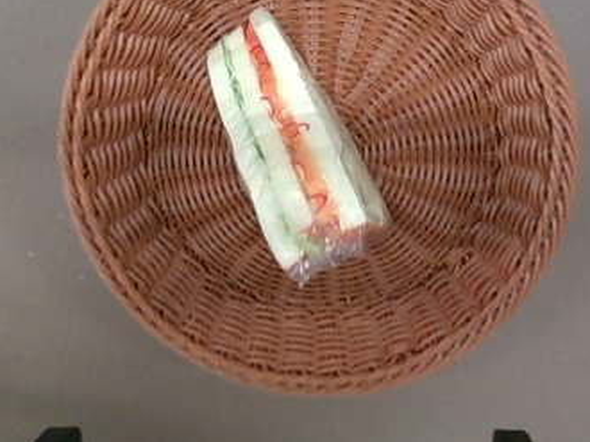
Horizontal and vertical move so the jaws point at the basket located at <429, 45>?
The end effector points straight at the basket located at <429, 45> after shifting 2.5 inches to the right and 4.4 inches up.

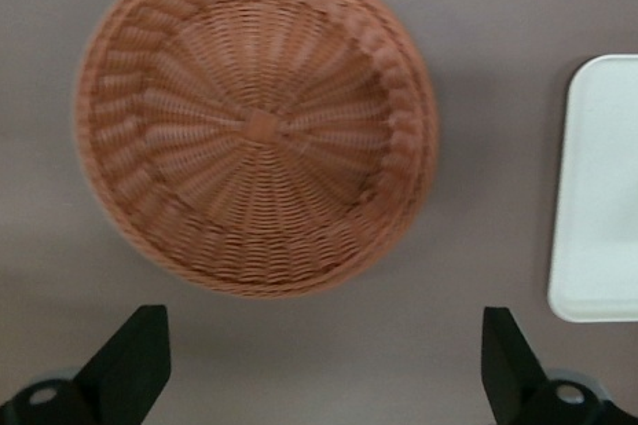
Horizontal and vertical move so the jaws point at the basket located at <257, 107>?
The end effector points straight at the basket located at <257, 107> after shifting 3.3 inches to the left and 1.3 inches up.

